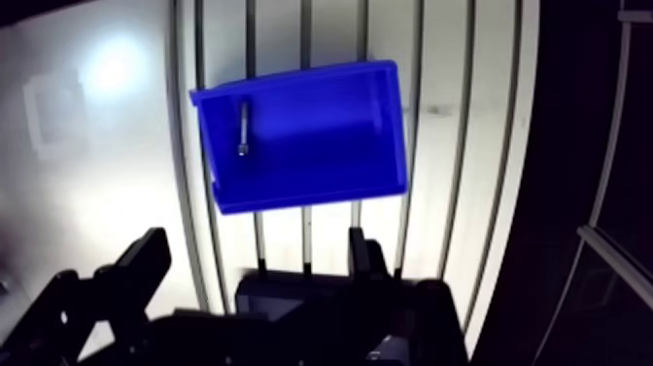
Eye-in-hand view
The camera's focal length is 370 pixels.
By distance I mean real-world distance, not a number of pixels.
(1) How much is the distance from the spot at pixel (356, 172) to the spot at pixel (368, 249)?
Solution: The distance from the spot at pixel (356, 172) to the spot at pixel (368, 249) is 17.2 centimeters.
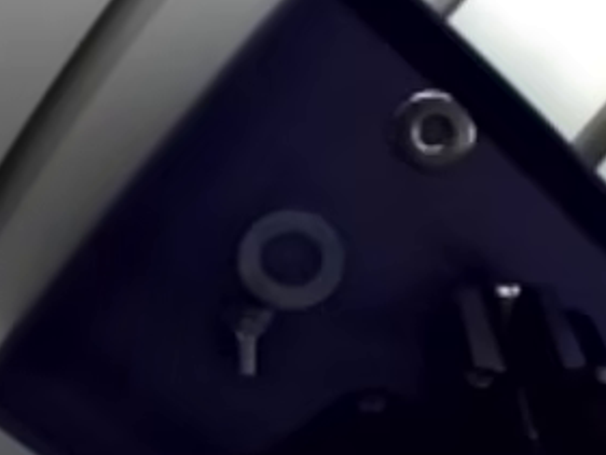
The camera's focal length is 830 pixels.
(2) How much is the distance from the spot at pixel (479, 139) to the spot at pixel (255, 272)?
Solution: The distance from the spot at pixel (479, 139) to the spot at pixel (255, 272) is 5.7 centimeters.
